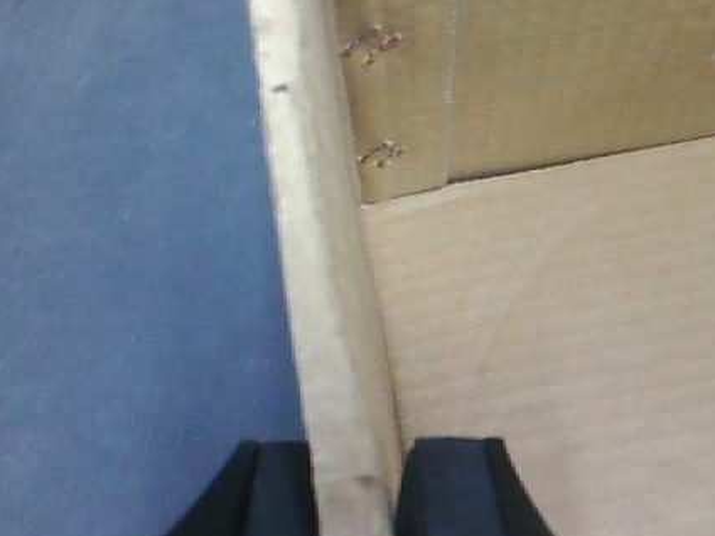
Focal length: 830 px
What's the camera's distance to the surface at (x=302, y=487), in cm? 9.4 cm
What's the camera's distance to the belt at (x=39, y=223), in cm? 55.3 cm
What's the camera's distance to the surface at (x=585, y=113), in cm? 30.2 cm
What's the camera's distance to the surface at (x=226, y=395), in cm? 43.6 cm
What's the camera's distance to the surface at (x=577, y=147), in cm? 32.0 cm
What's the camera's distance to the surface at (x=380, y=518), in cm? 8.6 cm
